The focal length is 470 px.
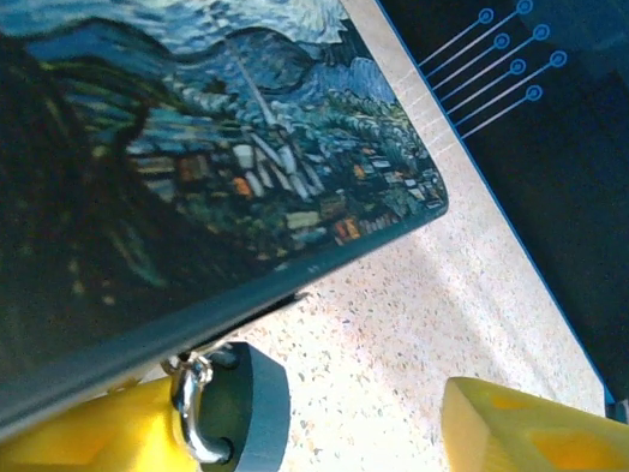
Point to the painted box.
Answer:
[172, 121]

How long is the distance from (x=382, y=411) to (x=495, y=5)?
21.07 inches

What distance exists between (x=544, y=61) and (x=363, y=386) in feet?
1.64

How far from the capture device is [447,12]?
1.899 ft

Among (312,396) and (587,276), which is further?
(587,276)

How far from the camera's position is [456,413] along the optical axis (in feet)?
0.28

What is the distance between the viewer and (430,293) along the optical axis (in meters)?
0.28

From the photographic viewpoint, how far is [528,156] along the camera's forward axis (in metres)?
0.56

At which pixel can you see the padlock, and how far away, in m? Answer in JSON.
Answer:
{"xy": [245, 406], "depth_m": 0.085}

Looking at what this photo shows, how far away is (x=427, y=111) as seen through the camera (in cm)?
49.1

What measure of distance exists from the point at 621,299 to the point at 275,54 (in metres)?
0.58

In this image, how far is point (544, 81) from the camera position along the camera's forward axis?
0.54 meters

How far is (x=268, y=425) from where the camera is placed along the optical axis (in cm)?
8.6

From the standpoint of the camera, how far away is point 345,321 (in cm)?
19.8

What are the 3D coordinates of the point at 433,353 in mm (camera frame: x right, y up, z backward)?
(62, -61, -243)

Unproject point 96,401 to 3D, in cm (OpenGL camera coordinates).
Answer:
(-3.6, -2.7, -7.7)

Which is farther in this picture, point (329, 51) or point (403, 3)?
point (403, 3)

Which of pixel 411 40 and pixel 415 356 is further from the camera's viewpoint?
pixel 411 40

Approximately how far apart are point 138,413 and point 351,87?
0.08 metres
